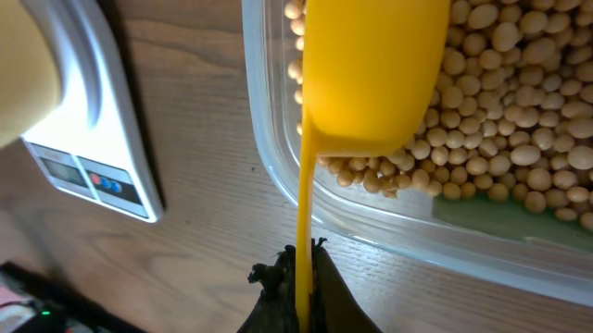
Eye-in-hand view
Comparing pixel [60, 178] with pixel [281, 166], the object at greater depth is pixel [60, 178].
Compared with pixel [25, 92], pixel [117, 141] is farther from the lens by 5 cm.
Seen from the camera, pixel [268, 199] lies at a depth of 22 cm.
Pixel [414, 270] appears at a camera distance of 19 cm.
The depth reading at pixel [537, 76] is 9 cm.
